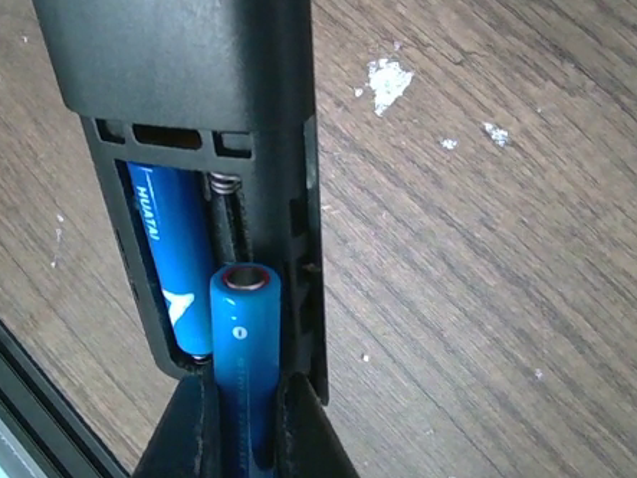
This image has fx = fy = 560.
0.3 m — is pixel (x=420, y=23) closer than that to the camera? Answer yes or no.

yes

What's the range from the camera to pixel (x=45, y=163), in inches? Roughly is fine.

roughly 11 in

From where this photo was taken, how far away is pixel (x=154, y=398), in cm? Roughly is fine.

roughly 30 cm

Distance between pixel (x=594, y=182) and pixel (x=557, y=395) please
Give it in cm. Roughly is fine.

roughly 8 cm

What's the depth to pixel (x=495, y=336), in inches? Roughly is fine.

roughly 9 in

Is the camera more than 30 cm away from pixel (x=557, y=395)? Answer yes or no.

no

